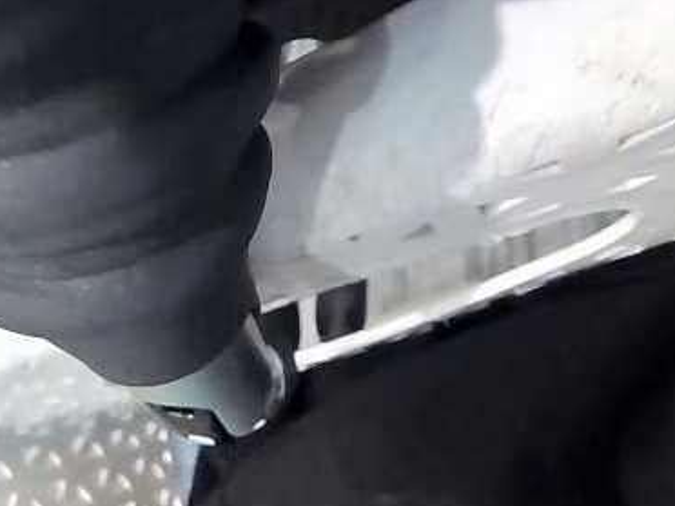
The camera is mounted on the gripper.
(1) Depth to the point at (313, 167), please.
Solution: 8.2 centimetres
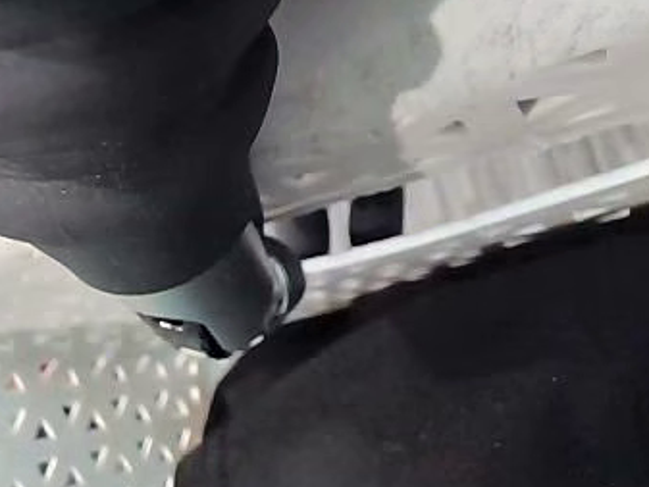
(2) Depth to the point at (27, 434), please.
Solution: 21.0 centimetres
